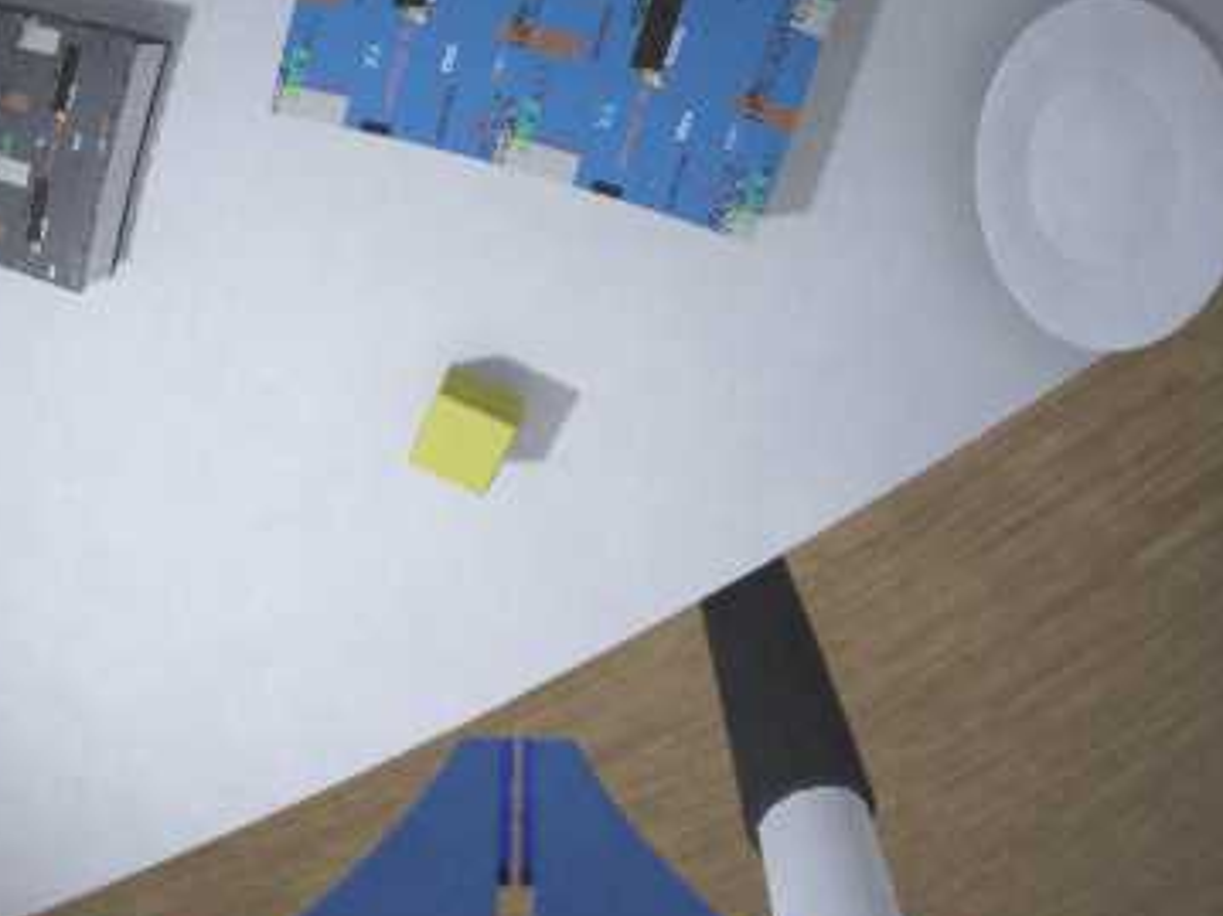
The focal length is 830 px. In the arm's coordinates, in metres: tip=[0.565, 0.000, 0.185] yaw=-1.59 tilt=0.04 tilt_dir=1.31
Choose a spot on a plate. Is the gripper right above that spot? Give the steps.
Plate: at (1112, 171)
Spot straight below the gripper: (551, 298)
Offset right in the picture ≈ 0.275 m
Offset up in the picture ≈ 0.092 m
Picture right, in the arm's axes = (cos(yaw), sin(yaw)) = (cos(-1.59), sin(-1.59)) = (-0.019, -1.000)
Picture up, in the arm's axes = (-sin(yaw), cos(yaw)) = (1.000, -0.019)
Move = offset right × picture right + offset up × picture up = 0.275 × (-0.019, -1.000) + 0.092 × (1.000, -0.019) = (0.087, -0.277) m
Target = tip + move = (0.565, 0.000) + (0.087, -0.277) = (0.652, -0.277) m
Distance to move = √(0.087² + (-0.277)²) = 0.290 m
Lined up (within 0.02 m)? 0.290 ≥ 0.02, so no
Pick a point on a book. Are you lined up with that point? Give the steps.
Book: at (560, 11)
Spot straight below the gripper: (551, 298)
Offset right in the picture ≈ 0.002 m
Offset up in the picture ≈ 0.126 m
Picture right, in the arm's axes = (cos(yaw), sin(yaw)) = (cos(-1.59), sin(-1.59)) = (-0.019, -1.000)
Picture up, in the arm's axes = (-sin(yaw), cos(yaw)) = (1.000, -0.019)
Move = offset right × picture right + offset up × picture up = 0.002 × (-0.019, -1.000) + 0.126 × (1.000, -0.019) = (0.126, -0.004) m
Target = tip + move = (0.565, 0.000) + (0.126, -0.004) = (0.691, -0.004) m
Distance to move = √(0.126² + (-0.004)²) = 0.126 m
Lined up (within 0.02 m)? 0.126 ≥ 0.02, so no
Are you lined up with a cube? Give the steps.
Cube: at (468, 430)
Spot straight below the gripper: (551, 298)
Offset right in the picture ≈ -0.034 m
Offset up in the picture ≈ -0.051 m
Picture right, in the arm's axes = (cos(yaw), sin(yaw)) = (cos(-1.59), sin(-1.59)) = (-0.019, -1.000)
Picture up, in the arm's axes = (-sin(yaw), cos(yaw)) = (1.000, -0.019)
Move = offset right × picture right + offset up × picture up = -0.034 × (-0.019, -1.000) + (-0.051) × (1.000, -0.019) = (-0.050, 0.035) m
Target = tip + move = (0.565, 0.000) + (-0.050, 0.035) = (0.515, 0.035) m
Distance to move = √((-0.050)² + 0.035²) = 0.061 m
Lined up (within 0.02 m)? 0.061 ≥ 0.02, so no
